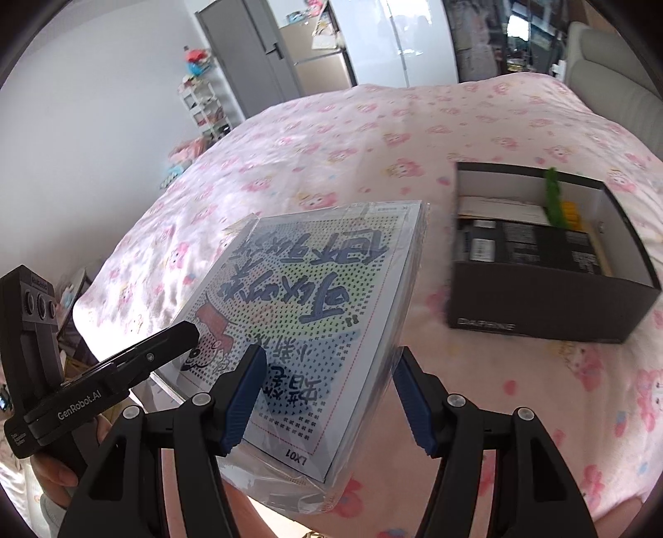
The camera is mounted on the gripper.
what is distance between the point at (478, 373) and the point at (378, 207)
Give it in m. 0.212 m
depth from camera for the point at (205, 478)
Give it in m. 0.042 m
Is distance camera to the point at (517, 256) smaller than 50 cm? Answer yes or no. yes
